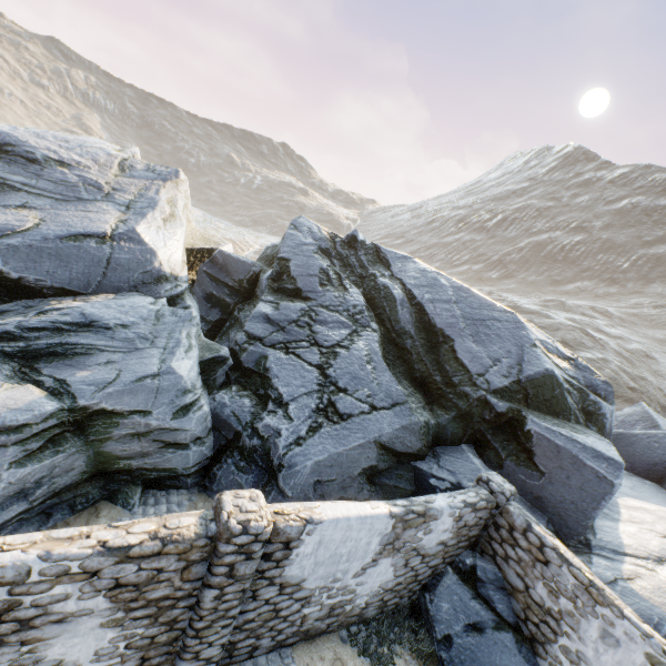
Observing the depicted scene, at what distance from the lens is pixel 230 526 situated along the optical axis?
4.52m

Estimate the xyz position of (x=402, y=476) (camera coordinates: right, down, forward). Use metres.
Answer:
(1.89, 3.92, 9.66)

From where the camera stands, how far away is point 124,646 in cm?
464

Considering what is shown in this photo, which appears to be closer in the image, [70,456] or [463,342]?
[70,456]

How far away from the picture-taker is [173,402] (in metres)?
8.01

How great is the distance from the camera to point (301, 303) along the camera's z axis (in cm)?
1211

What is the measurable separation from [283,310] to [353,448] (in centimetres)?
530

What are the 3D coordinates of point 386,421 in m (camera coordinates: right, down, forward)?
(1.37, 2.25, 9.03)

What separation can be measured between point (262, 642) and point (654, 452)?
48.6 feet

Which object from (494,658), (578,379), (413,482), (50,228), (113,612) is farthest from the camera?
(578,379)

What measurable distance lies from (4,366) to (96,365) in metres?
1.74

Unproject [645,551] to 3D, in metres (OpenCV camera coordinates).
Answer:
(7.65, 5.35, 8.73)

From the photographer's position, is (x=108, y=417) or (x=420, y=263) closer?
(x=108, y=417)

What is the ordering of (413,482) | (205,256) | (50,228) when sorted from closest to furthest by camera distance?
(413,482)
(50,228)
(205,256)

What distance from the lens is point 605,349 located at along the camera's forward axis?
32.0 m

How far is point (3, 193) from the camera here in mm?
11557

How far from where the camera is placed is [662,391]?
94.0ft

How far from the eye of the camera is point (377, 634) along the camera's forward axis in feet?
23.4

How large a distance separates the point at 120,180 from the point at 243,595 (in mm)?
15415

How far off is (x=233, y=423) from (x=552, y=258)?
2984 inches

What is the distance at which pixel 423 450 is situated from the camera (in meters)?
9.63

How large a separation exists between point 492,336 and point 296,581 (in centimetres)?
941
